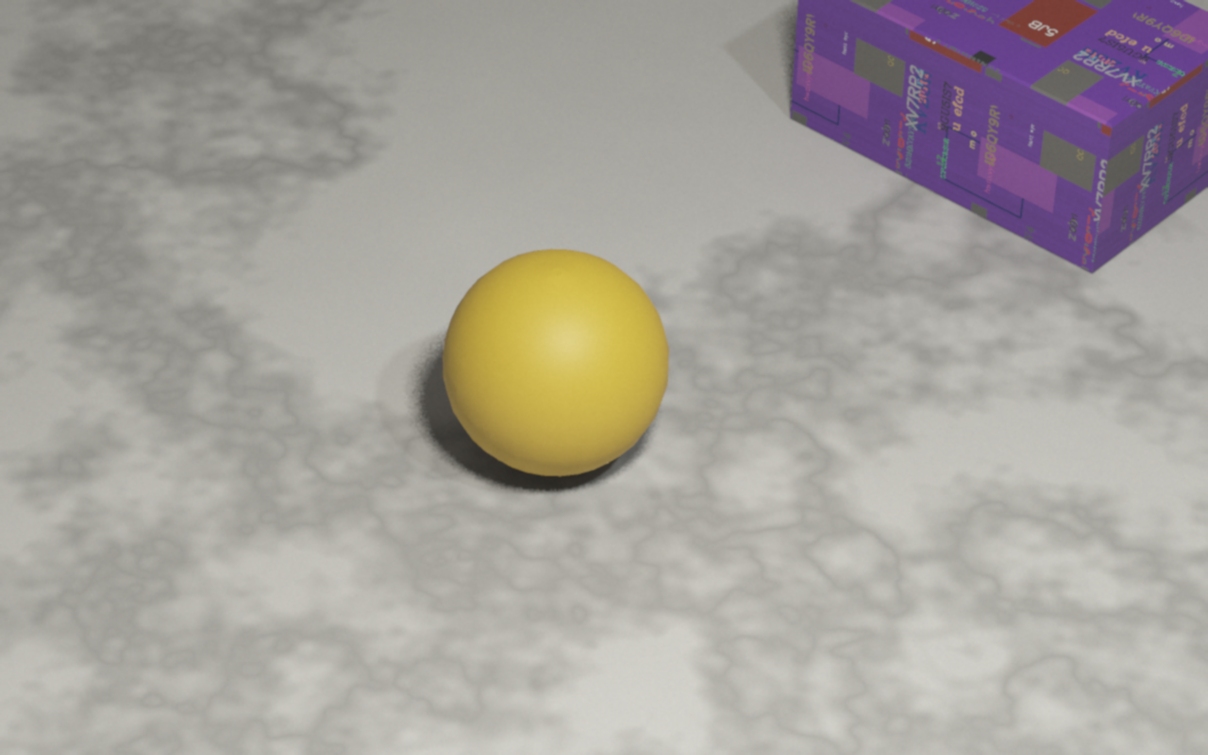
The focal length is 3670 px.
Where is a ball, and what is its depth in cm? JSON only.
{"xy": [556, 361], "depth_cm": 104.5}
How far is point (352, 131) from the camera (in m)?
1.224
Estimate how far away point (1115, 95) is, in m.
1.148
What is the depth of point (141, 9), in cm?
127.9
